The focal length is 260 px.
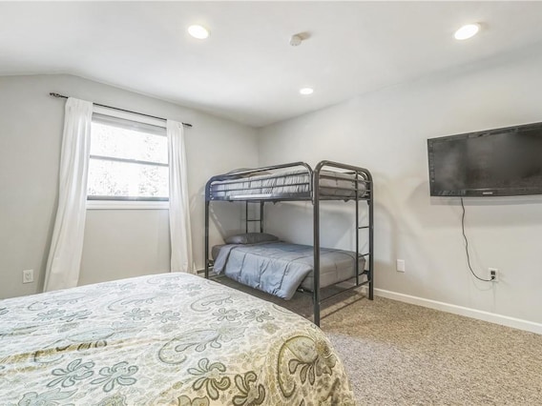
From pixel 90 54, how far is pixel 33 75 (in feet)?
2.29

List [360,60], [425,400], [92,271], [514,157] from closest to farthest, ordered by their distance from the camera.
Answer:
1. [425,400]
2. [514,157]
3. [360,60]
4. [92,271]

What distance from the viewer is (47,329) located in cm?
101

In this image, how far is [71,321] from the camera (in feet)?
3.52

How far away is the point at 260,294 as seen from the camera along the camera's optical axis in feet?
10.0

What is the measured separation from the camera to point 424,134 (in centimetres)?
259

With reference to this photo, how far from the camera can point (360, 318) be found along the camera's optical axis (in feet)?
7.76

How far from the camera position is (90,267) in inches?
109

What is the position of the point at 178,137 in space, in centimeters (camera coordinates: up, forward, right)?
(84, 338, -117)

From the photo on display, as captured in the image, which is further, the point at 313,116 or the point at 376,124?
the point at 313,116

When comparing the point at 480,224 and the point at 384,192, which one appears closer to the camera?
the point at 480,224

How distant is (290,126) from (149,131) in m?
1.94

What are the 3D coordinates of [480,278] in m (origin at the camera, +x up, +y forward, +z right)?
(-0.69, 2.26, 1.91)

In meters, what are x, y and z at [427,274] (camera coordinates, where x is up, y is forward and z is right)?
(-0.73, 2.57, 1.60)

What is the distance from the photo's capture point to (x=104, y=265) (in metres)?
2.86

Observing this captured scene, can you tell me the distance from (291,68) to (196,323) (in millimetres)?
2330

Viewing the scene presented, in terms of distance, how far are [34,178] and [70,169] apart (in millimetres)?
276

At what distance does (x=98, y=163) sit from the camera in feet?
9.61

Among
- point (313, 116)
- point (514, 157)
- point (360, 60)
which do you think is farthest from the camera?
point (313, 116)

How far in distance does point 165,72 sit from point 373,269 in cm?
307

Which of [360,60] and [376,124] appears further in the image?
[376,124]

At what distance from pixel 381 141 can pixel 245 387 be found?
2847 mm

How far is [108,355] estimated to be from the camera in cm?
82
